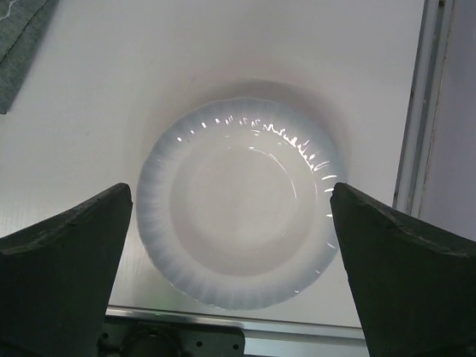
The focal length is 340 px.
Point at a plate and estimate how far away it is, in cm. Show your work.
Position in the image: (238, 179)
Opposite edges: (227, 309), (250, 98)
Apparent span = √((250 − 227)² + (309 − 98)²) = 212 px
Real span ≈ 20.7 cm
Distance from the camera = focal length × real span / apparent span = 340 × 20.7 / 212 = 33.2 cm
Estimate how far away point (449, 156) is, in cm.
38.5
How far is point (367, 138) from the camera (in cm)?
36.8
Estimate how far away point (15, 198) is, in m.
0.34
